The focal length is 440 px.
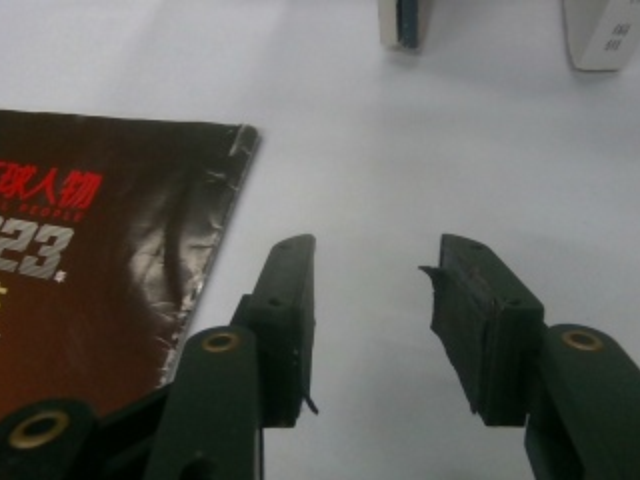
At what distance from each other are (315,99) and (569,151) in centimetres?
10.3

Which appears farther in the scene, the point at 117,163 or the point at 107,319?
the point at 117,163

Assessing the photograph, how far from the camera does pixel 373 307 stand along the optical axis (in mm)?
144

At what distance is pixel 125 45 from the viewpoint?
0.785ft

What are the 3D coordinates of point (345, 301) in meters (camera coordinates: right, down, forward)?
(0.009, 0.021, 0.147)

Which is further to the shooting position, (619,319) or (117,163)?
(117,163)

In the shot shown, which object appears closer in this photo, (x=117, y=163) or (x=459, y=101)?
(x=459, y=101)

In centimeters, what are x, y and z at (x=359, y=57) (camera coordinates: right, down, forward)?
(1.8, -8.2, 19.3)

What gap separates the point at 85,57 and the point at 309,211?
173 mm

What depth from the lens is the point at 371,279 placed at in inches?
5.82

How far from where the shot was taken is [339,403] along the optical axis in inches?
5.27

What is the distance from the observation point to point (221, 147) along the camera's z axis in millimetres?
188

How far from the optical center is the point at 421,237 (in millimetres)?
150

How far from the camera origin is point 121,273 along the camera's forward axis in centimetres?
17.0

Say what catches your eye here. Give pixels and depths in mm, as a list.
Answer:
- volume (65,271): 175 mm

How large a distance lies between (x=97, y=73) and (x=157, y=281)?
0.137 m

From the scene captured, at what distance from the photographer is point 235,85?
20.4 cm

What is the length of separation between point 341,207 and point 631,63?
12.2 centimetres
